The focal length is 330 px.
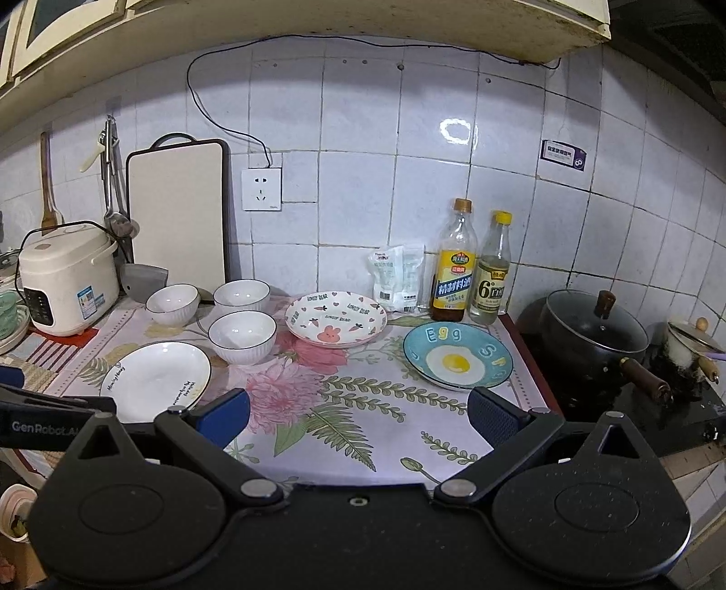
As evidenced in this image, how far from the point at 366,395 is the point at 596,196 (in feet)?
2.20

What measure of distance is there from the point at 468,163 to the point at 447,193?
3.10 inches

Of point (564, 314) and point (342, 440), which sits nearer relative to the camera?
point (342, 440)

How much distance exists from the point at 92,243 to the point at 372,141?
0.65 m

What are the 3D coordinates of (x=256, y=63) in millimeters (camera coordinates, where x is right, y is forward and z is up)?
(-202, 518, 504)

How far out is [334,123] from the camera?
1.915ft

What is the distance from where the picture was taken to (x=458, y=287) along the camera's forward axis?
2.220 ft

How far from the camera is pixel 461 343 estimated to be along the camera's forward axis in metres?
0.64

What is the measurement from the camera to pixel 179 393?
479mm

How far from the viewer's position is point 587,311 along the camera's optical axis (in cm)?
61.5

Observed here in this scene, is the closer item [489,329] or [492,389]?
[492,389]

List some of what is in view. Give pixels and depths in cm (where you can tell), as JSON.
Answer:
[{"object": "black pot", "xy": [595, 336]}, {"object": "white packet", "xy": [399, 277], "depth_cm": 70.0}, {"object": "white plate", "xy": [157, 381], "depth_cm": 49.7}, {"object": "pink bunny plate", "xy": [336, 320], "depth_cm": 69.0}, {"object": "blue egg plate", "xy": [457, 356], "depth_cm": 60.7}]

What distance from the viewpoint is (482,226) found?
671 mm

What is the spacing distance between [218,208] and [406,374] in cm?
50.3

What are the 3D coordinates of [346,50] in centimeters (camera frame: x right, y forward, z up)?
(-2.1, 50.4, 50.9)

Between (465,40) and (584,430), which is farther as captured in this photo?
(465,40)

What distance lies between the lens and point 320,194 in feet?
2.17

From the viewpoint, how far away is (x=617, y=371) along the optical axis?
18.30 inches
